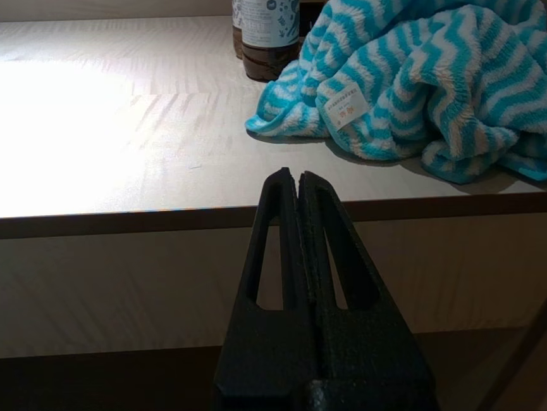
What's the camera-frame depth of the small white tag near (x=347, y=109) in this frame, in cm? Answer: 31.0 cm
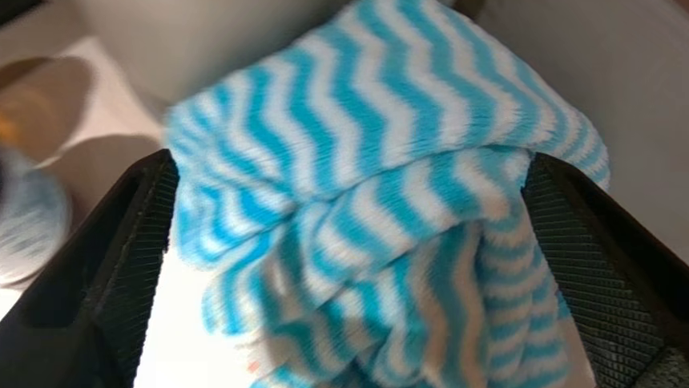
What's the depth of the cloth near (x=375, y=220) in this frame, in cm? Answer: 17.4 cm
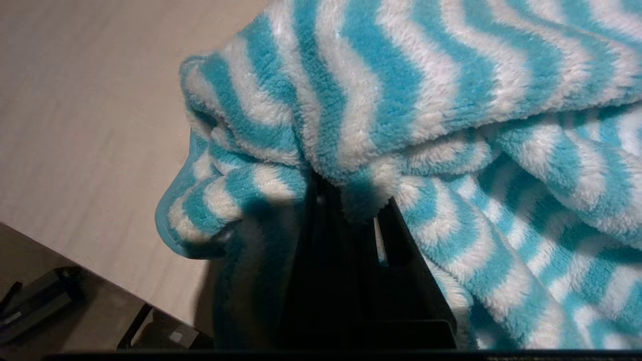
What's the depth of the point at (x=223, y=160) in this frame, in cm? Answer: 11.3 cm
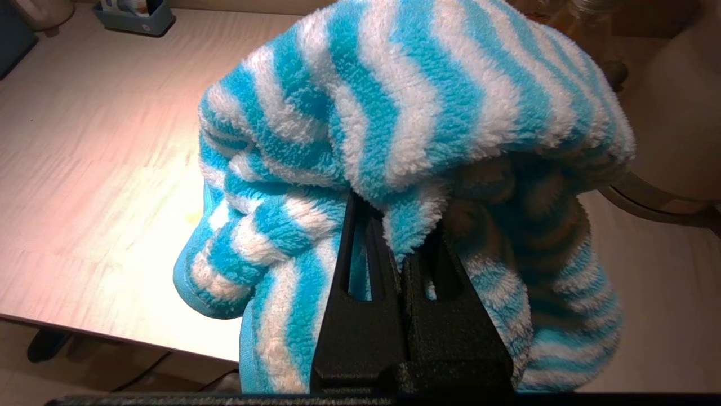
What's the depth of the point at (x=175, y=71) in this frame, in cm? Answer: 51.9 cm
